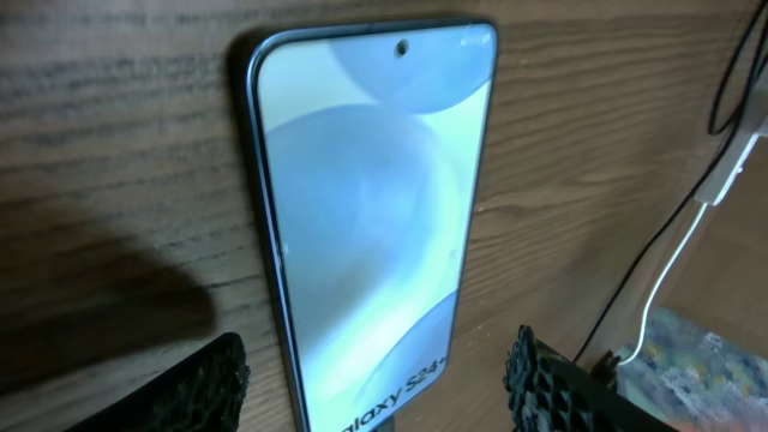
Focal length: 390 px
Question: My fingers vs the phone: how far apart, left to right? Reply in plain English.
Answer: About 0.4 cm left.

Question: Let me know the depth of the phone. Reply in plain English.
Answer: I'd say 8.8 cm.

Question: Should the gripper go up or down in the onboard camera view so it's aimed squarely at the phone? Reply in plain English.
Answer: That's a move up.

